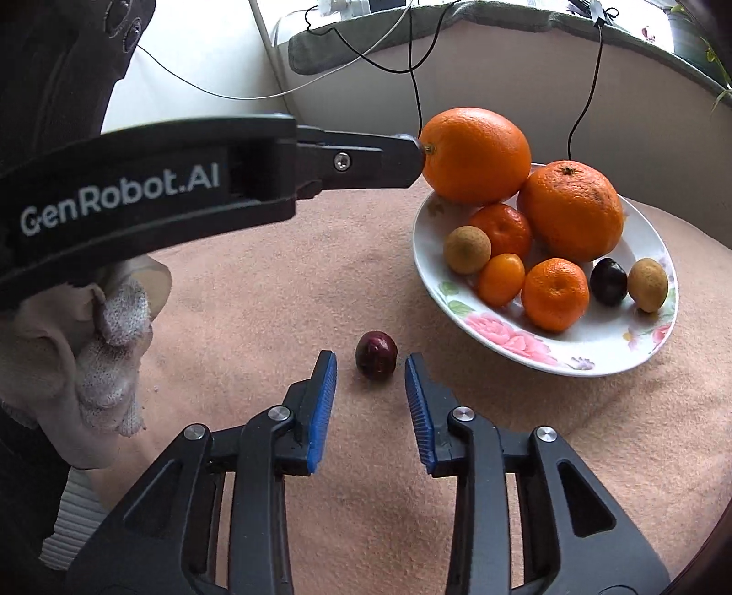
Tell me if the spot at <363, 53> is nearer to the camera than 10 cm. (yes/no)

no

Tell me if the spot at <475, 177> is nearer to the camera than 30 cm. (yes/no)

yes

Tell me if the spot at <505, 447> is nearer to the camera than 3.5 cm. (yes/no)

no

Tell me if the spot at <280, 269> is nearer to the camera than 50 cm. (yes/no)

yes

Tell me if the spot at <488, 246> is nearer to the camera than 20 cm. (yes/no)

yes

